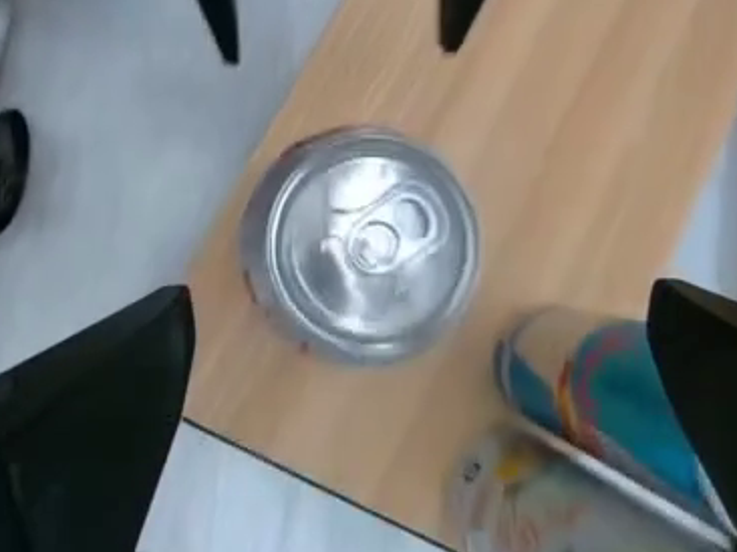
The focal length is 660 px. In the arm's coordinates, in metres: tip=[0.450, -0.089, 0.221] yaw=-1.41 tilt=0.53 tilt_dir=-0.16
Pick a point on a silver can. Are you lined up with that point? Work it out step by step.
Silver can: pixel (361, 244)
Going straight down, the gripper lands at: (359, 321)
Error right in the image: about 0.000 m
Error up in the image: about 0.019 m
Image right, in the arm's axes = (cos(yaw), sin(yaw)) = (cos(-1.41), sin(-1.41)) = (0.160, -0.987)
Image up, in the arm's axes = (-sin(yaw), cos(yaw)) = (0.987, 0.160)
Move = error right * image right + error up * image up = 0.000 * (0.160, -0.987) + 0.019 * (0.987, 0.160) = (0.019, 0.003) m
Target = tip + move = (0.450, -0.089) + (0.019, 0.003) = (0.469, -0.086) m
Distance to move = sqrt(0.019^2 + 0.003^2) = 0.019 m
Lined up (within 0.02 m)? 0.019 < 0.02, so yes
